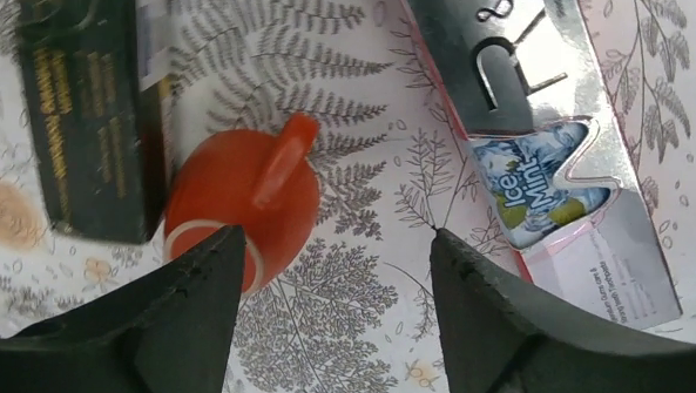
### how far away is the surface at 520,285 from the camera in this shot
Close to 3.9 inches.

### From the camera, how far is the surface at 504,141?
6.7 inches or so.

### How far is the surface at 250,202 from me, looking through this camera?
7.3 inches or so.

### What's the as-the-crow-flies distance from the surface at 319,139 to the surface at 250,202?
That's roughly 1.9 inches.

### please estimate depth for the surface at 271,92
Roughly 8.3 inches.

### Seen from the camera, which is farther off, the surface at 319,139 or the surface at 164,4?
That's the surface at 319,139.

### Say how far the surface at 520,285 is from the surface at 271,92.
Around 5.6 inches.

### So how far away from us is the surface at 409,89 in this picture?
Somewhere near 8.1 inches.

